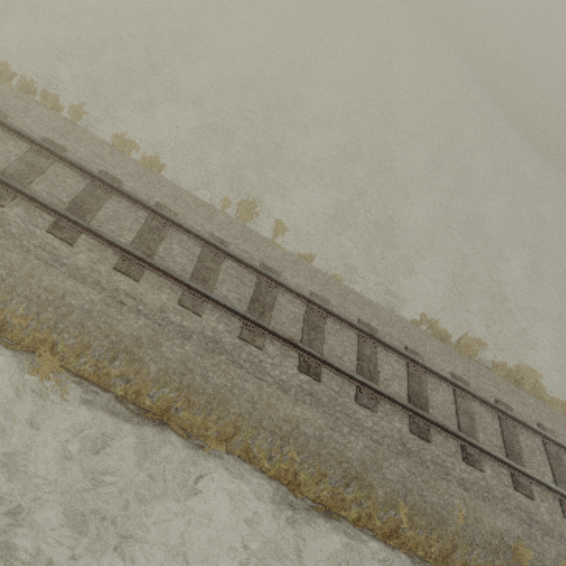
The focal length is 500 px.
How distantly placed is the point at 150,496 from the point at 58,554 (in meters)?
1.62

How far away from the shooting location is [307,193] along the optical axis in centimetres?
1717

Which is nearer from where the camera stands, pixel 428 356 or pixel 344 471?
pixel 344 471

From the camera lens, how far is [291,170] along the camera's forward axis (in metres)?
17.7

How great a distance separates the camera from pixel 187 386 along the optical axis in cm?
887

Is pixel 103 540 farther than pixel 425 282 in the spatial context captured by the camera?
No

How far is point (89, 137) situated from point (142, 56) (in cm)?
731

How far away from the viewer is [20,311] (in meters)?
7.88

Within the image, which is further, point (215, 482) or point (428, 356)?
point (428, 356)

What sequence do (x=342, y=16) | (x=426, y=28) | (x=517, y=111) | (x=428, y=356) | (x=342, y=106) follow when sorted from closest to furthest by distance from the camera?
(x=428, y=356) → (x=342, y=106) → (x=342, y=16) → (x=517, y=111) → (x=426, y=28)

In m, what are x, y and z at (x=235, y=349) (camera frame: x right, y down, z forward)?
(-0.98, 1.30, 9.81)

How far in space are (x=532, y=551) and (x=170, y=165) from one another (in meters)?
12.6

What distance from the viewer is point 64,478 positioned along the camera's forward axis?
7495 millimetres

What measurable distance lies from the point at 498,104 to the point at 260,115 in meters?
31.7

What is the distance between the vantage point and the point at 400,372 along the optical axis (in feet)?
40.0

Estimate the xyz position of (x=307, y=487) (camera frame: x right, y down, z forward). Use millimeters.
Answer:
(392, 3803, 9473)

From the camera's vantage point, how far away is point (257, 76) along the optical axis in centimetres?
2146

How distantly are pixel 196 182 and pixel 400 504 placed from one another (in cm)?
954

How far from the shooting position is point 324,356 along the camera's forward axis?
10699 mm

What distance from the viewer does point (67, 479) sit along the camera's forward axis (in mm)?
7509

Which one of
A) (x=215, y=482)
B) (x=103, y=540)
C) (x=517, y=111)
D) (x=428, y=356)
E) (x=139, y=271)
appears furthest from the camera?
(x=517, y=111)

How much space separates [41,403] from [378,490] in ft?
21.2

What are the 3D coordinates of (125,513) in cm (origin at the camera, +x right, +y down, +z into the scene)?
(-252, 365, 769)
